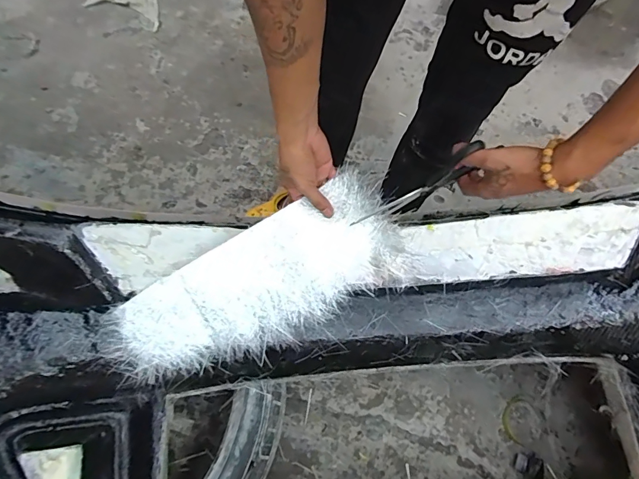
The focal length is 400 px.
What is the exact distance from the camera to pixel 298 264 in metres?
0.583

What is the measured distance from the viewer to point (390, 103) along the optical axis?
4.109ft

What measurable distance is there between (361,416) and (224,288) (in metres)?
0.455

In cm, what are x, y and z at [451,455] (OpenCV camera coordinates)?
(26.9, 44.0, 81.5)

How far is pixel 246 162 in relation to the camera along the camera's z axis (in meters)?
1.118

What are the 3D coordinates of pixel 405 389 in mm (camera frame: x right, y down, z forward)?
(187, 327, 872)

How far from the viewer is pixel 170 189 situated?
1.070 m

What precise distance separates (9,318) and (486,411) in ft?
2.888

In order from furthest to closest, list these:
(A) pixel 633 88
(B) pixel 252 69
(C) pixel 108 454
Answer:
(B) pixel 252 69 → (C) pixel 108 454 → (A) pixel 633 88

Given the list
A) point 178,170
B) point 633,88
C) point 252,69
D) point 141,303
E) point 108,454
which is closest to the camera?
point 633,88

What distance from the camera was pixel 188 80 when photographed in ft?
4.087

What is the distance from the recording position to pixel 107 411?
524mm

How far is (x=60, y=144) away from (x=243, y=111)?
0.515 metres

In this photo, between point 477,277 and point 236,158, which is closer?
point 477,277

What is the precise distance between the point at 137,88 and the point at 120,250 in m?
0.841

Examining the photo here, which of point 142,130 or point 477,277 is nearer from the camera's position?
point 477,277

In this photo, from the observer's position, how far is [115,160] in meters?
1.105

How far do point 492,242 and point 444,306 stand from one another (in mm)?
135

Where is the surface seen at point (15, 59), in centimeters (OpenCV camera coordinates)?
(-95.8, -56.7, 126.1)

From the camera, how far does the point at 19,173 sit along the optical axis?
3.509 feet

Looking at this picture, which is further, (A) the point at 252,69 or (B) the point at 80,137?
(A) the point at 252,69

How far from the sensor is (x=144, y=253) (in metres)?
0.596

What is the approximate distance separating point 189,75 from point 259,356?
1.008m
